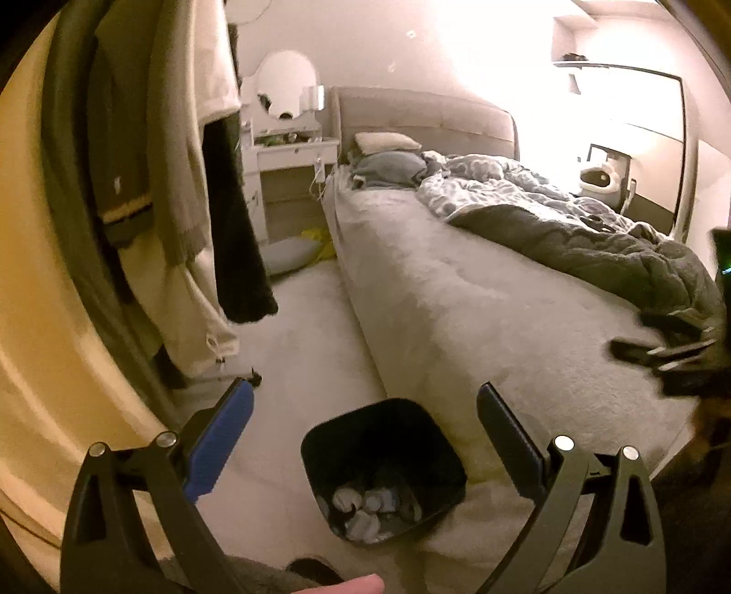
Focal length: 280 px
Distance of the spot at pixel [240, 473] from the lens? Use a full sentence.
The distance from the camera to the spot at pixel [240, 473] is 22.7 inches.
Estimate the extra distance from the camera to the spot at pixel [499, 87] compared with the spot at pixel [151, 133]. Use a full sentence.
The depth gap between the spot at pixel [151, 133] and the farther spot at pixel [499, 87] is 55.7 inches.
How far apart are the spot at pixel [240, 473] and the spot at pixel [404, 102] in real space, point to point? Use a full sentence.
A string stretched from the spot at pixel [240, 473] to the spot at pixel [404, 102] would measure 84.5 inches.
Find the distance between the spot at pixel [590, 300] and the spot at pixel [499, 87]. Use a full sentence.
A straight line from the spot at pixel [590, 300] to the spot at pixel [499, 87] would be 91.8 inches long.
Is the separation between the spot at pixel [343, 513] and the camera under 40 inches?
yes
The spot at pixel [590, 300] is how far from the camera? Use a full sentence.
In camera coordinates, the spot at pixel [590, 300] has a depth of 16.8 inches.
